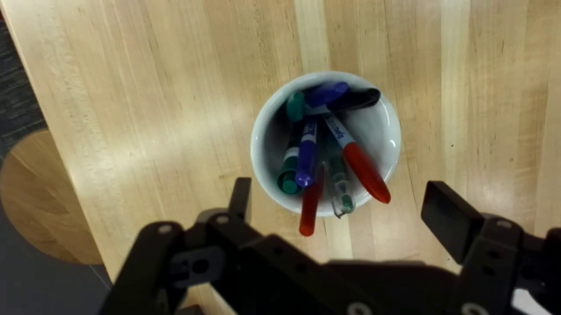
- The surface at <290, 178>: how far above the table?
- 15.1 cm.
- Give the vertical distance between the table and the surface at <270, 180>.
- 12.4 cm.
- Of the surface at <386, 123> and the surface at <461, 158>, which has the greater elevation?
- The surface at <386, 123>.
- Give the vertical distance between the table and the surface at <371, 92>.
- 14.4 cm.
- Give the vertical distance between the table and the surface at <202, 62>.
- 0.0 cm.
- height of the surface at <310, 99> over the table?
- 11.9 cm.
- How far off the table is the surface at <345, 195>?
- 14.1 cm.
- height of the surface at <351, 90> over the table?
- 13.1 cm.
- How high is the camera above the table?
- 32.1 cm.
